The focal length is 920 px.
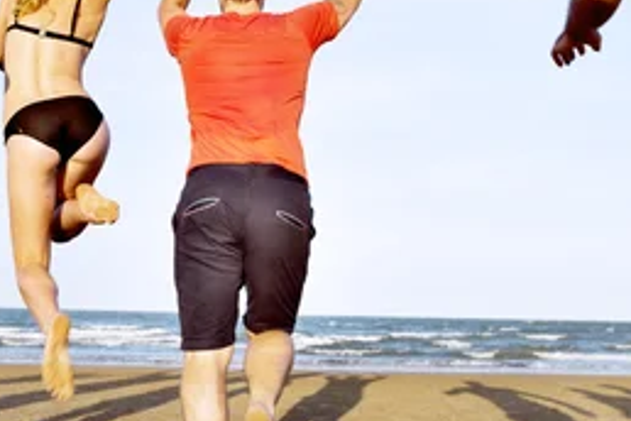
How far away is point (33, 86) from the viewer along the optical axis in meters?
4.79

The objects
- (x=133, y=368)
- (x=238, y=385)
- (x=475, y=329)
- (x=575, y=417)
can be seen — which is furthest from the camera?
(x=475, y=329)

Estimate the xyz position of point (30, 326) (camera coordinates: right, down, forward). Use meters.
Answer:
(-12.19, 4.95, 38.79)

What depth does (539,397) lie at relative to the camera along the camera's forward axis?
10.7 m

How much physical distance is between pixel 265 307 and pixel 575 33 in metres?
1.88

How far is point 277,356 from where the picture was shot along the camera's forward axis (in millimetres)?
4183

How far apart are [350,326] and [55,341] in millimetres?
49910

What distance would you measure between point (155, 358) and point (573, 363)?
39.7ft

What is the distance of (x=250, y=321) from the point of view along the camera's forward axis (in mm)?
4229

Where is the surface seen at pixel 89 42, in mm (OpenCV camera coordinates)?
(-1271, -938, 5006)

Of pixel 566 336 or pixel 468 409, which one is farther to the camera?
pixel 566 336

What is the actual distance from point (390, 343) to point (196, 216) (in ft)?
99.2

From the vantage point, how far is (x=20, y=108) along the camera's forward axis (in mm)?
4766

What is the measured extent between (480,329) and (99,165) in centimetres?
4926

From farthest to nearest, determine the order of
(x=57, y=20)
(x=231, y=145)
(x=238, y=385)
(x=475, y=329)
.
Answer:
(x=475, y=329), (x=238, y=385), (x=57, y=20), (x=231, y=145)

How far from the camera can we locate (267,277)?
4046mm

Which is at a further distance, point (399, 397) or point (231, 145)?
point (399, 397)

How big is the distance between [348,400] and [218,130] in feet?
20.4

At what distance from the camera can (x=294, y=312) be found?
4.17 meters

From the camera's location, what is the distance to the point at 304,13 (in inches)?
168

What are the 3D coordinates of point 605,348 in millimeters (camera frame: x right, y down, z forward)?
(10771, 5108, 35867)

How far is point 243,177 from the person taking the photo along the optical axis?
4.04m

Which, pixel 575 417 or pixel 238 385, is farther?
pixel 238 385
